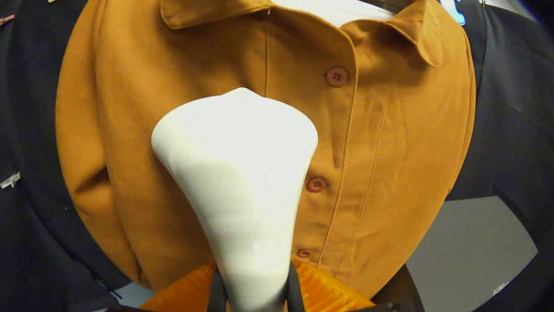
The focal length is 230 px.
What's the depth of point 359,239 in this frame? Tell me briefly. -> The camera is 21.5 cm from point 359,239.
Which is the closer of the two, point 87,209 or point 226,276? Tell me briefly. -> Point 226,276 is the nearer one.
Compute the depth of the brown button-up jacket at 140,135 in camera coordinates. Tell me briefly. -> 13.4 cm, roughly.
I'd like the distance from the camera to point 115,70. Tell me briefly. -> Roughly 11.6 cm from the viewpoint.
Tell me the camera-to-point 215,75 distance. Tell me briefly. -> Maybe 13.5 cm.
